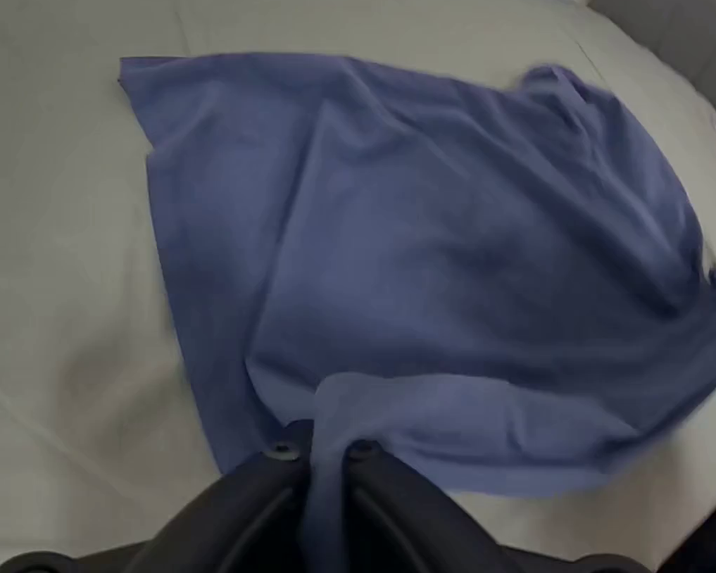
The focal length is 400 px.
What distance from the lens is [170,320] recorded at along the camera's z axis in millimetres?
202

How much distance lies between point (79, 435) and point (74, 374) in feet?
0.109

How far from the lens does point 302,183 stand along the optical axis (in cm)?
25.5

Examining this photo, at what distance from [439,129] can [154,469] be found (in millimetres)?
317

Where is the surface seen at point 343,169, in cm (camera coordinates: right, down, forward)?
(-1.0, -8.1, 27.1)

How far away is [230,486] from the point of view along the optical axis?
0.077 m

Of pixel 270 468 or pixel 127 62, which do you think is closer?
pixel 270 468

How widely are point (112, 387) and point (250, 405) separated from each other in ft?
0.240

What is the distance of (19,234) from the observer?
19.6 centimetres

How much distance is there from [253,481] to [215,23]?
18.14 inches

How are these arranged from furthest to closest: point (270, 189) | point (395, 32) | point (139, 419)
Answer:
point (395, 32) > point (270, 189) > point (139, 419)

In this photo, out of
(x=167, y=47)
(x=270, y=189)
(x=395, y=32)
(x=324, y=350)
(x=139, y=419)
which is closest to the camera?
(x=139, y=419)

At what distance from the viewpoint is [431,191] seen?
0.283 metres

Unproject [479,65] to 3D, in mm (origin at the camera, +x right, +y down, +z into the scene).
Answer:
(160, -276, 443)

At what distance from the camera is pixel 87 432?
0.531 feet

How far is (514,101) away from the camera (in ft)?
1.201

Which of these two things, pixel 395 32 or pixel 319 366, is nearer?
pixel 319 366

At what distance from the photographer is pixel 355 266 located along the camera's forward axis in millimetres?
239

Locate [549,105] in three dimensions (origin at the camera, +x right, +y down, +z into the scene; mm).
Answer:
(213, -191, 377)

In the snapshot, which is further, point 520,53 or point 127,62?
point 520,53

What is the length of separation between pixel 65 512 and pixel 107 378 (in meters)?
0.075

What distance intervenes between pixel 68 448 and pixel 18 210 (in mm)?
166

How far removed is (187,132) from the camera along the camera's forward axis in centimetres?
25.9
